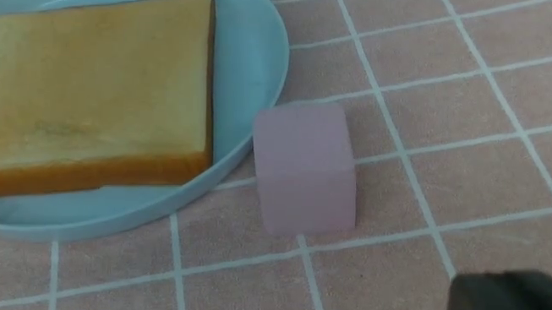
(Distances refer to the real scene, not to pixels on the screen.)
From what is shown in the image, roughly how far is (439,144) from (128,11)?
16.5 cm

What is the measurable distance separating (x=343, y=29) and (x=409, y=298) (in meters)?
0.16

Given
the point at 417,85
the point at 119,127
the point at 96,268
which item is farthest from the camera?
the point at 417,85

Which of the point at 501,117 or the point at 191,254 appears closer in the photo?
the point at 191,254

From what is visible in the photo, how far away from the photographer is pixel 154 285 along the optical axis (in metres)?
0.28

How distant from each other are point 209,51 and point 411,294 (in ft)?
0.49

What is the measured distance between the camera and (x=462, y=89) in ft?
1.13

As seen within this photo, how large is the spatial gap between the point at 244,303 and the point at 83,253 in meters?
0.07

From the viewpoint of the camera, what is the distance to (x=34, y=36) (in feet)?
1.21

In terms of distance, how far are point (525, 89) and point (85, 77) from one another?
0.19 metres

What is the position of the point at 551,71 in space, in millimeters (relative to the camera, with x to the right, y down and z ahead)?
(118, -36, 346)

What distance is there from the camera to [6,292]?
28.4cm

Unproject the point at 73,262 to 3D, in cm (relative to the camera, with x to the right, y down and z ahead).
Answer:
(-7.8, 4.2, 29.2)

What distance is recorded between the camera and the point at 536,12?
375 millimetres

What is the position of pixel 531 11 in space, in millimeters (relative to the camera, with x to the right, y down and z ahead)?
(119, -68, 377)

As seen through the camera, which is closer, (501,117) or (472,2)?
(501,117)

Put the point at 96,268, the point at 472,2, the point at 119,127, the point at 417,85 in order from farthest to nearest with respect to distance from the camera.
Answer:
the point at 472,2
the point at 417,85
the point at 119,127
the point at 96,268

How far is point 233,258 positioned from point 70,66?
0.13 metres

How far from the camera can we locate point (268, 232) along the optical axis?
29.5cm

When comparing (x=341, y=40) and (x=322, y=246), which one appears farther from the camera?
(x=341, y=40)

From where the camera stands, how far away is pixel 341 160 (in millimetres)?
274

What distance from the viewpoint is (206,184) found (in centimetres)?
30.6

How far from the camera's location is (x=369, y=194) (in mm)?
306
